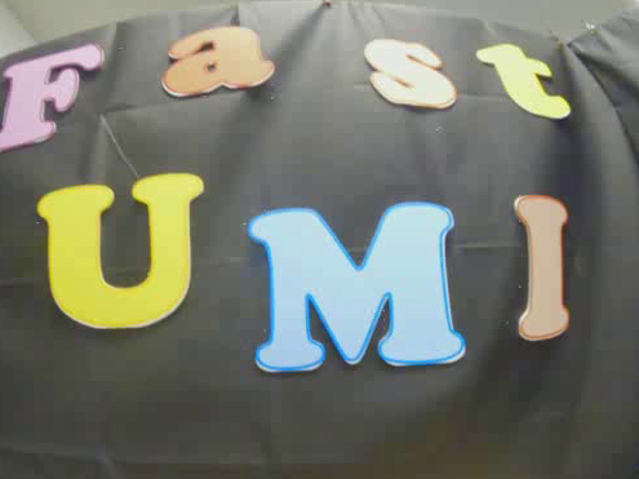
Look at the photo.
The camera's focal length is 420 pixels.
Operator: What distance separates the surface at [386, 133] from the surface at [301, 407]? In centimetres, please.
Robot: My estimate is 67.4 cm.
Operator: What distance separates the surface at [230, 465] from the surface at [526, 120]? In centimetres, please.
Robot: My estimate is 116.3 cm.
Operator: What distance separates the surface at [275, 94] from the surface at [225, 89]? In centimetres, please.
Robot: My estimate is 11.1 cm.
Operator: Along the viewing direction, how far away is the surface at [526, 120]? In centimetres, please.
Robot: Its depth is about 96.3 cm.
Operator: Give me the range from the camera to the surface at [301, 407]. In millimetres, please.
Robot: The surface at [301, 407] sits about 683 mm away.
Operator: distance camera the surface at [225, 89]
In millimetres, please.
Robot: I'd estimate 858 mm.
